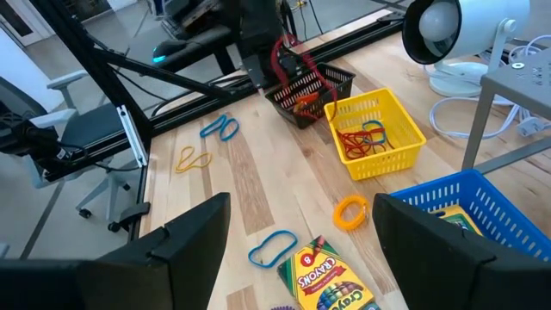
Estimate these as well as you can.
How far away from the viewer does the spot at pixel (114, 60) sit?
Answer: Maybe 601 mm.
How much distance lies between the spot at pixel (306, 12) and the spot at pixel (458, 280), point to point?
Answer: That's roughly 3884 mm.
Please give distance of the spot at pixel (119, 177) from the spot at pixel (203, 130).
Answer: approx 1708 mm
In this image, which is closer: the spot at pixel (205, 185) or the spot at pixel (458, 280)?
Answer: The spot at pixel (458, 280) is the nearer one.
